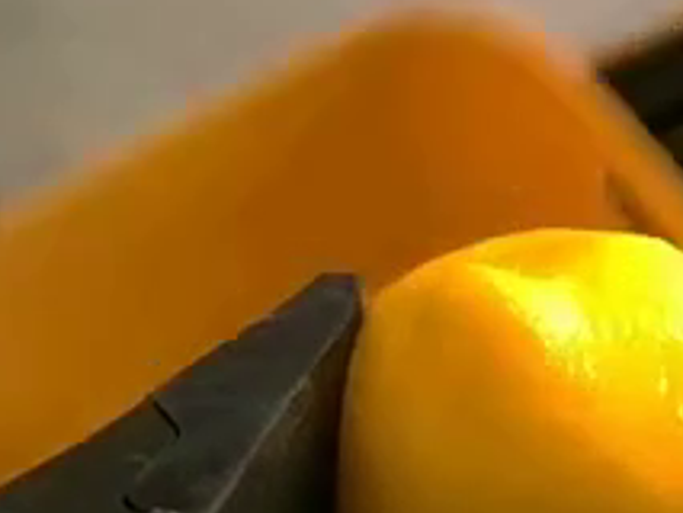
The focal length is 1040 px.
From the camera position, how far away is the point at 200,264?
0.23 meters

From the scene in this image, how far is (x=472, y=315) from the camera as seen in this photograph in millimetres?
90

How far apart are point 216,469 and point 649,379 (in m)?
0.04

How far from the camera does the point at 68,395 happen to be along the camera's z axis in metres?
0.24

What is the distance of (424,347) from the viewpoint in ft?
0.30

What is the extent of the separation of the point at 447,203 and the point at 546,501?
0.511 ft

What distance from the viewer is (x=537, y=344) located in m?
0.09

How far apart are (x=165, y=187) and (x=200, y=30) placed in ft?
4.09

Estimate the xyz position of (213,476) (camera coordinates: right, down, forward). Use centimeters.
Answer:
(-0.8, 1.4, 7.1)

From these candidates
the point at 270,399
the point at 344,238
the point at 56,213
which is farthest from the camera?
the point at 344,238

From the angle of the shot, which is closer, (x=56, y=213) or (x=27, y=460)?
(x=56, y=213)

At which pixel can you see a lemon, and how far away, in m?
(572, 453), 0.082 m

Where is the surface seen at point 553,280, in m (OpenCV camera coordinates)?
(0.019, 0.002, 0.092)

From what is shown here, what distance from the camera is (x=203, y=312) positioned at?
0.792 ft

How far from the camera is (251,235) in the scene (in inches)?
9.08

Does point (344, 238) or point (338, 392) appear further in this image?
point (344, 238)

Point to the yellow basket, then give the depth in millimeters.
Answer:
(62, 277), 217 millimeters

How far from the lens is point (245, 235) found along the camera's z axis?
0.23 m
